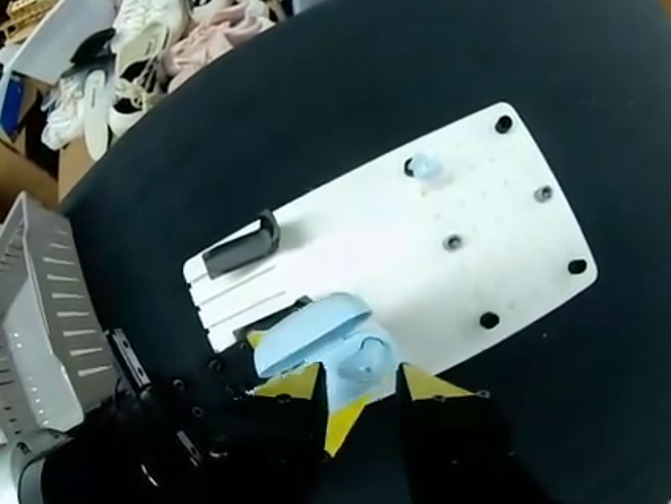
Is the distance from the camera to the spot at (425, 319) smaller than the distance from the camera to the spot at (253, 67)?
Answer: yes
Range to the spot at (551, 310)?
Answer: around 20.4 cm
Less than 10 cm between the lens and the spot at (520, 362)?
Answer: no
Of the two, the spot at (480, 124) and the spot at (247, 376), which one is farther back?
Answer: the spot at (480, 124)
